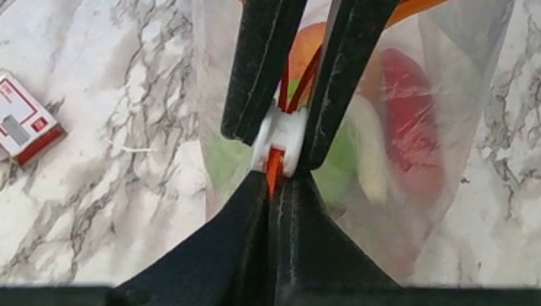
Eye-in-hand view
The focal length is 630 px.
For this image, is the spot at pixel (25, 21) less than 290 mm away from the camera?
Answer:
No
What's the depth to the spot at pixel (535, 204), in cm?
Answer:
37.3 cm
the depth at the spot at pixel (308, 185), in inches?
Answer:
5.1 in
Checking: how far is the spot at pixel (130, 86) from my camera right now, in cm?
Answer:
45.7 cm
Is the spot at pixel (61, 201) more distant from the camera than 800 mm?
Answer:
No
